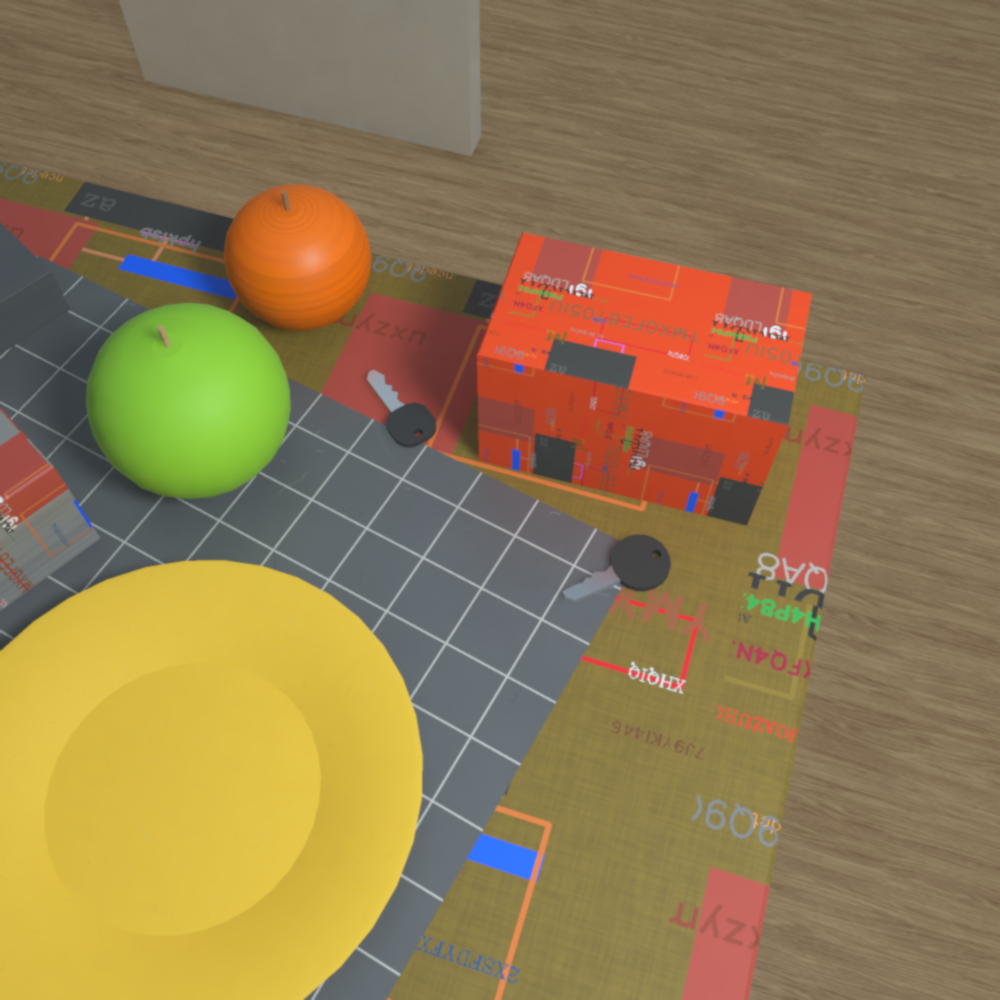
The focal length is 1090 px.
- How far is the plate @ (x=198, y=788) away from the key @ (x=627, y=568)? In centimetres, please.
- 18.9 cm.
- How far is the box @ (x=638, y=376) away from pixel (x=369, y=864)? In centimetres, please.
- 20.3 cm.
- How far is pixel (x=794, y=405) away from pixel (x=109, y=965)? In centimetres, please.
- 36.1 cm.
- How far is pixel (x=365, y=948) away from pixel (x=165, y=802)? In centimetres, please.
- 9.2 cm.
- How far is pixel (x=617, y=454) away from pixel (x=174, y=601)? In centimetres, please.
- 18.9 cm.
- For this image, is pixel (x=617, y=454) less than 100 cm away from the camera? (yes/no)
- Yes.
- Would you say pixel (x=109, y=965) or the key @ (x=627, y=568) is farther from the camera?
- The key @ (x=627, y=568).
